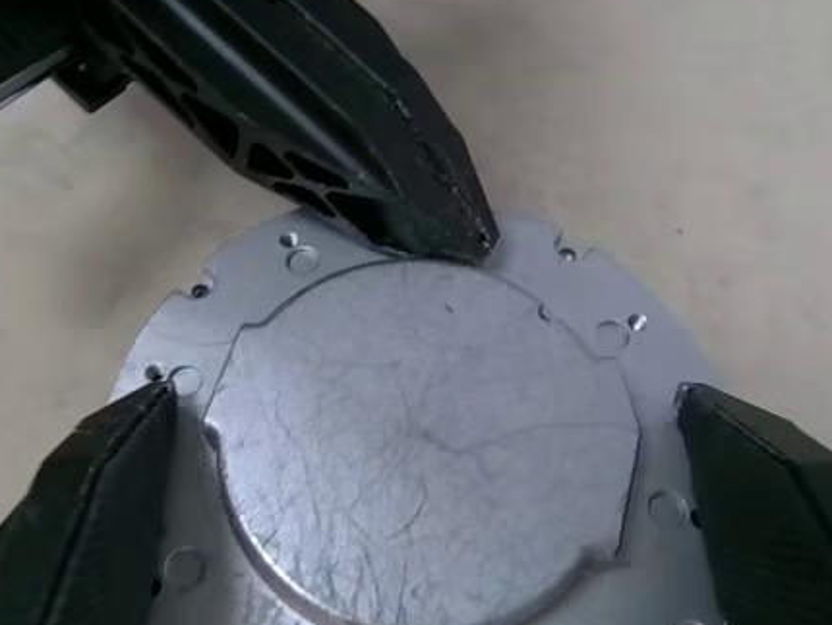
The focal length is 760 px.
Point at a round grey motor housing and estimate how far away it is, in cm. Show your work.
Position in the image: (436, 548)
Edge pixels: (171, 487), (689, 487)
Apparent size = 689 - 171 = 518 px
Physical size ≈ 6.6 cm
Distance from the camera = focal length × physical size / apparent size = 760 × 6.6 / 518 = 9.7 cm
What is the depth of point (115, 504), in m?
0.08
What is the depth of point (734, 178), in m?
0.17
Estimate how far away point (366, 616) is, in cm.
8.6
